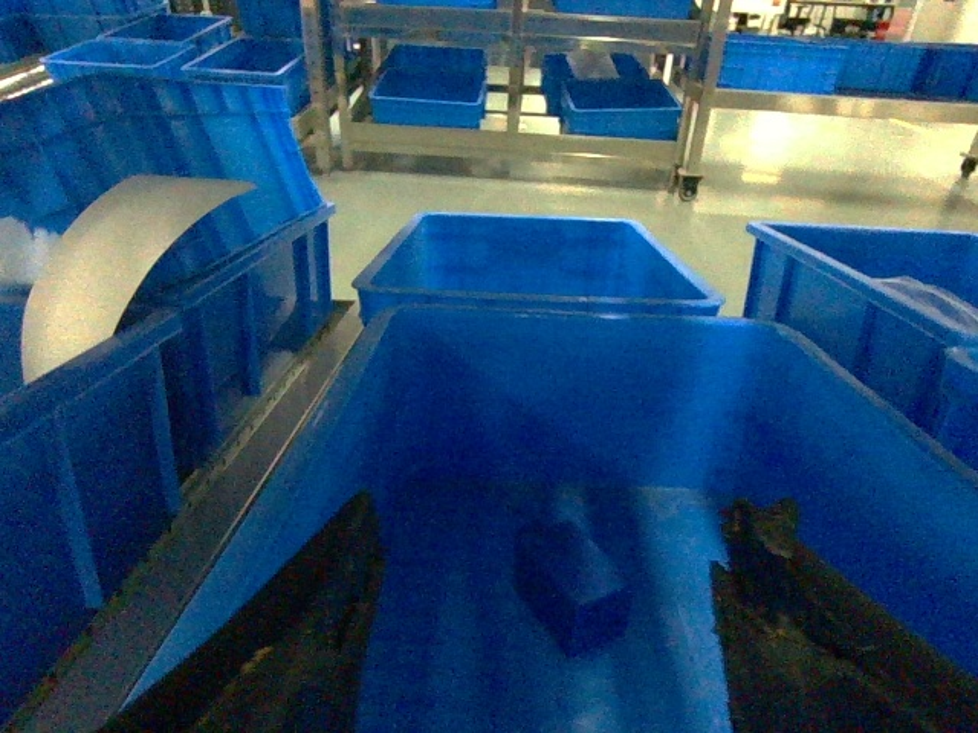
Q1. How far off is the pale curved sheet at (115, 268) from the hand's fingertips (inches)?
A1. 16.5 inches

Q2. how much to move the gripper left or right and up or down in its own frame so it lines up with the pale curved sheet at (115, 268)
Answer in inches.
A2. 10.4 inches to the left, 2.9 inches down

